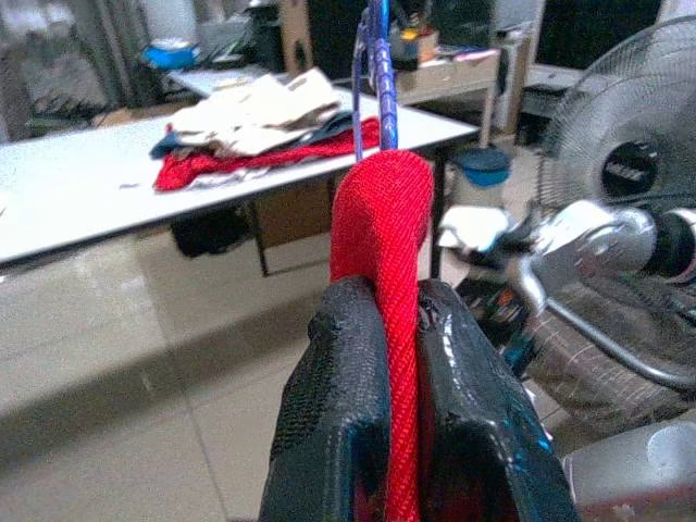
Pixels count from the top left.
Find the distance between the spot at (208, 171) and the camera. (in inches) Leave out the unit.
33.3

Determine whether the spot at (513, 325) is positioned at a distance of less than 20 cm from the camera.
no

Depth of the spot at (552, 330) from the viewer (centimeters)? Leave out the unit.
88.8

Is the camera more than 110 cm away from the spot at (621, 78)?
no

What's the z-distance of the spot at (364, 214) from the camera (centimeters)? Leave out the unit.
8.4

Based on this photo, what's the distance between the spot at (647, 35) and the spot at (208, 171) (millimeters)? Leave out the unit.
789

